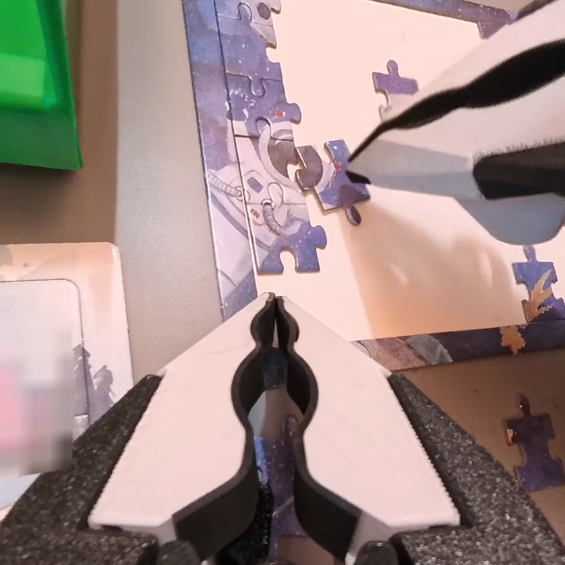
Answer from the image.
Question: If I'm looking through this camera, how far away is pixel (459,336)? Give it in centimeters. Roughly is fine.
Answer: 18 cm, roughly.

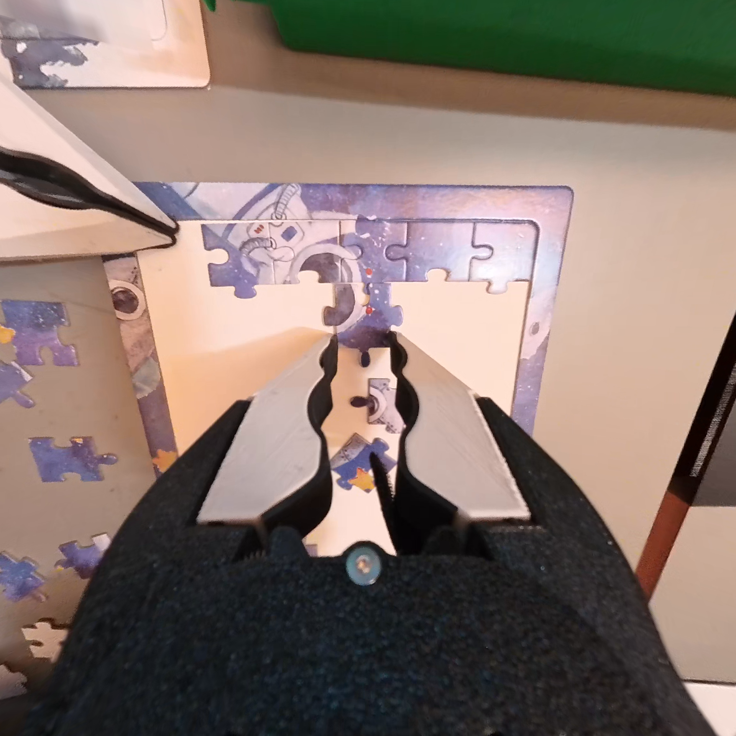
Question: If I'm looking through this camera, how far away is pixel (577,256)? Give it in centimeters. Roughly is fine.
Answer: 15 cm, roughly.

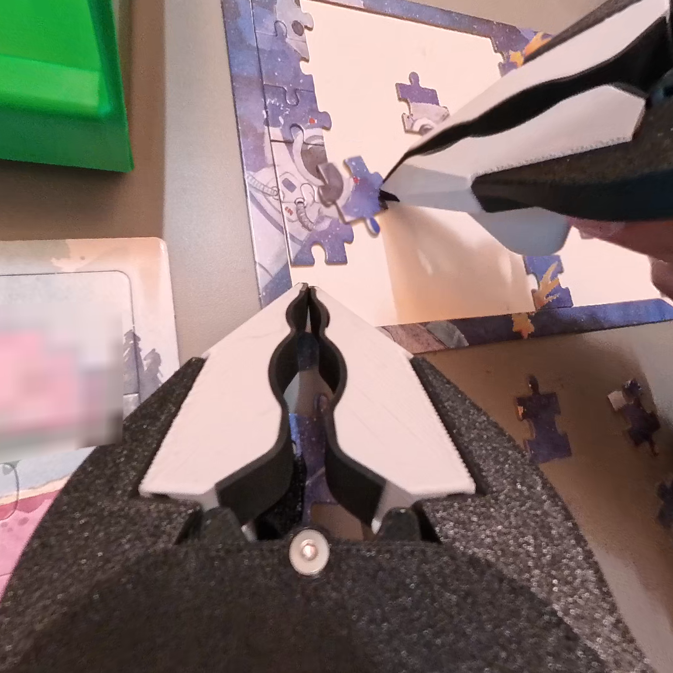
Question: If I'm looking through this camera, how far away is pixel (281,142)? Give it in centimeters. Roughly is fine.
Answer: 16 cm, roughly.

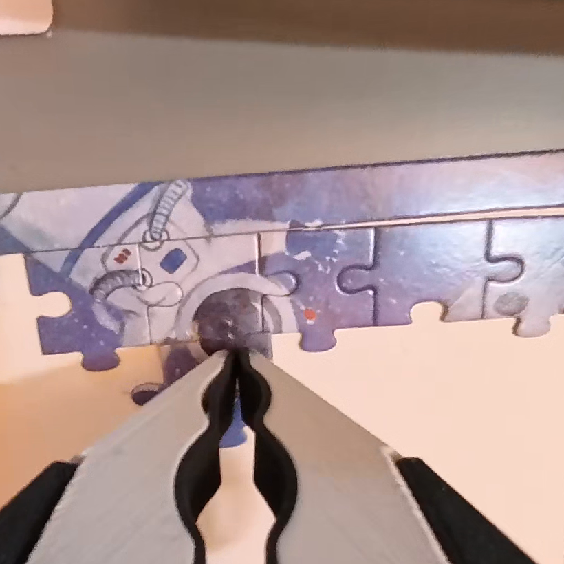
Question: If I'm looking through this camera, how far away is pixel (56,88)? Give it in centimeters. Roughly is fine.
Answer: 15 cm, roughly.

